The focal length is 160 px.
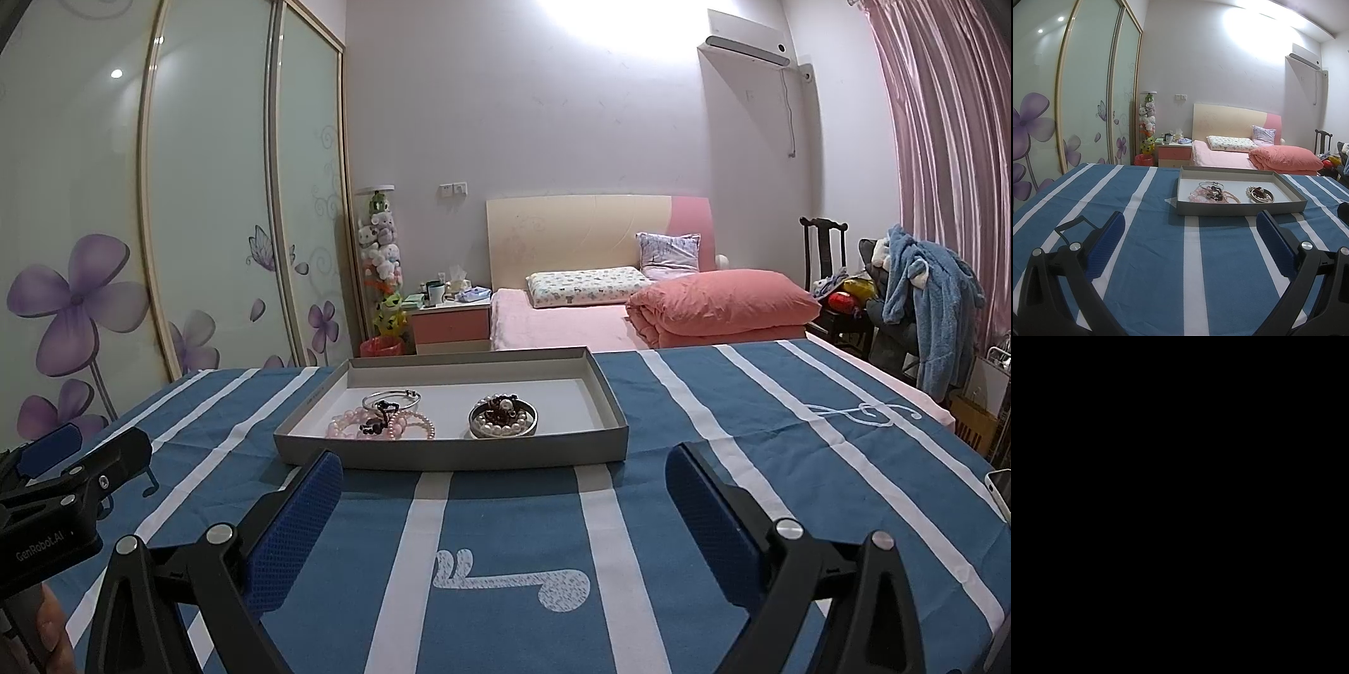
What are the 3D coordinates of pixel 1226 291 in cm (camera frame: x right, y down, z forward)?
(5.7, 16.2, 15.8)

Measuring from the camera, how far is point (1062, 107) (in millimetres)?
748

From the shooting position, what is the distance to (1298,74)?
1.91m

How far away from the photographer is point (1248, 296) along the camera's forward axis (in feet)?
0.47

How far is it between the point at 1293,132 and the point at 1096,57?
120.10 inches

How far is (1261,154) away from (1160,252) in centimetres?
143.4

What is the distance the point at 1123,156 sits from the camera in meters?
1.96

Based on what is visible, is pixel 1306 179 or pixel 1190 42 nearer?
pixel 1306 179

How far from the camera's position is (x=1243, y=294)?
14.9 centimetres

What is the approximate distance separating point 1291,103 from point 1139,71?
2568mm

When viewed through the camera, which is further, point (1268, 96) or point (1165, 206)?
point (1268, 96)

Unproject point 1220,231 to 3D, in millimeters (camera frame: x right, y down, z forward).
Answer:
(73, 118, 272)

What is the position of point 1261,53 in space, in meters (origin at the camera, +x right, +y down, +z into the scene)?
(1.277, -1.877, 1.854)

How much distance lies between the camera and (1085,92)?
0.98 meters

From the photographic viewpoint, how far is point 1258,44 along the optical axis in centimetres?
179.9

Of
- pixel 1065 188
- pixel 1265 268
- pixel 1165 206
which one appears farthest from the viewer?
pixel 1065 188

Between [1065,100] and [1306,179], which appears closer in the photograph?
[1306,179]

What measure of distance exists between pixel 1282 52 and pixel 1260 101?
43.72 inches

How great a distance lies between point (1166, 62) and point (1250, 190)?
2.31m

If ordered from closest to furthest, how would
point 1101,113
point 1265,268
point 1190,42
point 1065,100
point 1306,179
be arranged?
point 1265,268 < point 1306,179 < point 1065,100 < point 1101,113 < point 1190,42

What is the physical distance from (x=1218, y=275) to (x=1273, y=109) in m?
2.71

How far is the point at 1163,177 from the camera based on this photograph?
493 mm

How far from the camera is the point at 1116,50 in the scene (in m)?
1.20
